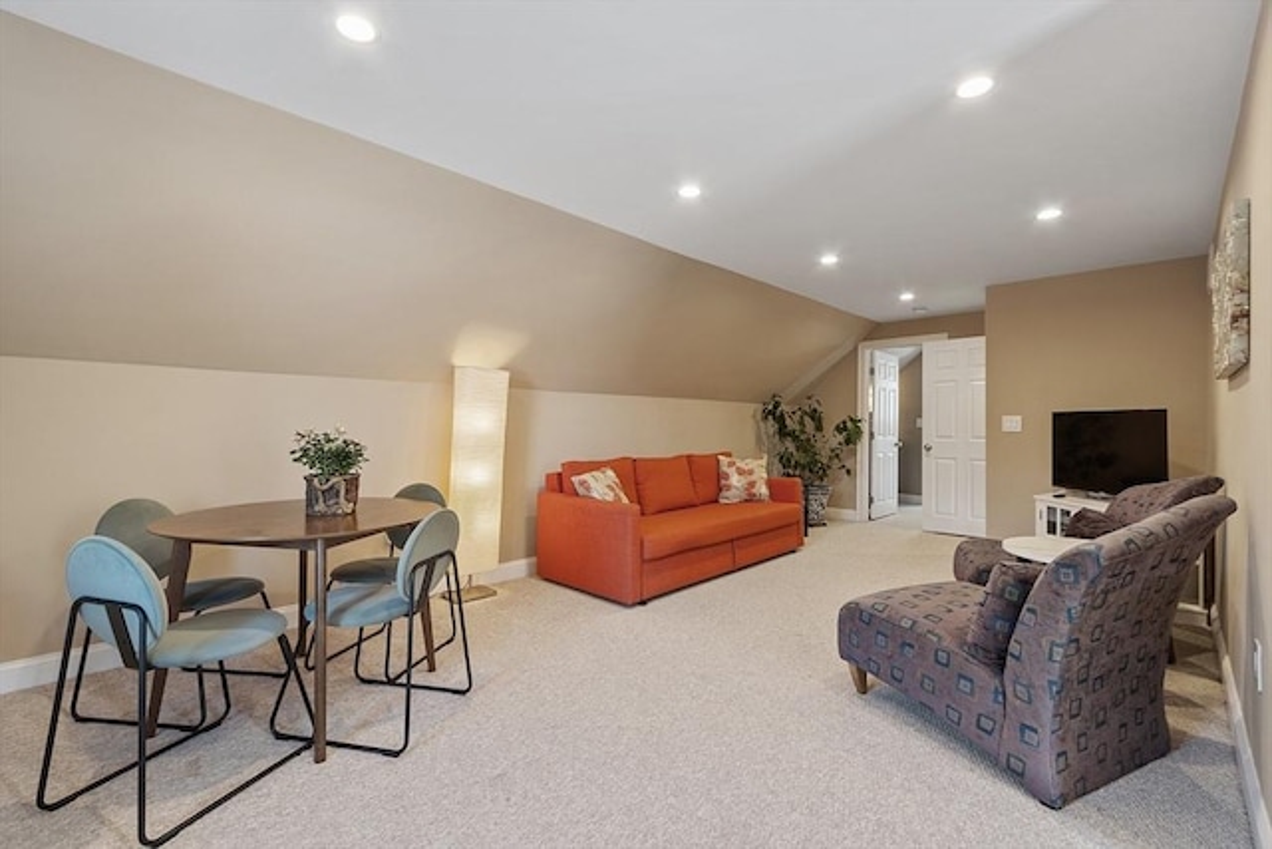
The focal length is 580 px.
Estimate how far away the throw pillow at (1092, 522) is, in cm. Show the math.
Endpoints: (1067, 521), (1118, 528)
Physical size ≈ 29.1 cm
Size in the image = √((1118 − 1067)² + (528 − 521)²) = 51 px
Distance from the camera = focal length × physical size ÷ size in the image = 580 × 29.1 ÷ 51 = 330.9 cm
